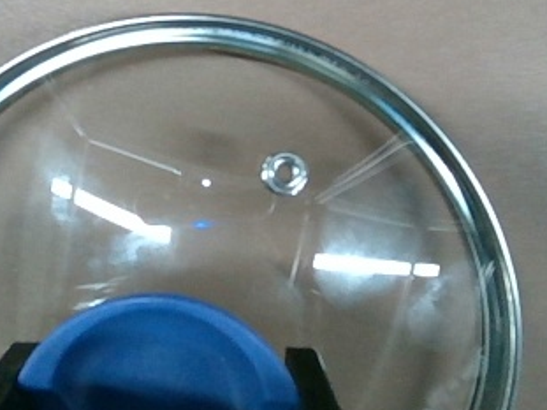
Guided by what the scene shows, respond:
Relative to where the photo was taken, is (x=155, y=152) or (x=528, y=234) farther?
(x=528, y=234)

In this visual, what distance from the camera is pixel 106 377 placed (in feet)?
0.447

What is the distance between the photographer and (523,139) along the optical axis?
19.5 cm

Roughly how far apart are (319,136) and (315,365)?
2.31 inches

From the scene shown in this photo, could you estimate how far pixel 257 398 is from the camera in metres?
0.135

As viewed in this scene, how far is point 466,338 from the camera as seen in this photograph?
0.626 ft

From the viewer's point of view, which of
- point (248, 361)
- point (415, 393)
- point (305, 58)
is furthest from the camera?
point (415, 393)

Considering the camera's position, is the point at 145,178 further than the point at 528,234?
No

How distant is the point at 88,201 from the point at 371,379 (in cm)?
9.1

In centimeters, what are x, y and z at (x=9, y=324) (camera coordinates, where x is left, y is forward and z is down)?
(7.4, 18.7, 3.3)

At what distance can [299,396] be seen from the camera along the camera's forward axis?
0.466 feet

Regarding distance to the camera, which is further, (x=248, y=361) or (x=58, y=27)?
(x=58, y=27)

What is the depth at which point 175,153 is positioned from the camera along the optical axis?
0.585ft

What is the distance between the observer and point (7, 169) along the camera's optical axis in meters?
0.177

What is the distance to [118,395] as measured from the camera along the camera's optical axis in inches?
5.40

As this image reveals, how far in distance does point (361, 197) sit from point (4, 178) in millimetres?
96

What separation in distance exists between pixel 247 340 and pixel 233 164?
0.194ft

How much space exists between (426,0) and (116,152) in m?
0.093

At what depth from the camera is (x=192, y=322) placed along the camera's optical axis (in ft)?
0.439

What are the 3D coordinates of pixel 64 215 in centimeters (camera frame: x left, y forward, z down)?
(5.7, 18.1, 0.3)

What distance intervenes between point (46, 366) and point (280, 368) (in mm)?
45

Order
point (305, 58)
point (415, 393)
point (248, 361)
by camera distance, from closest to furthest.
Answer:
point (248, 361)
point (305, 58)
point (415, 393)

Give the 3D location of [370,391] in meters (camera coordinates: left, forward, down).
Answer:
(-0.026, 0.194, 0.051)
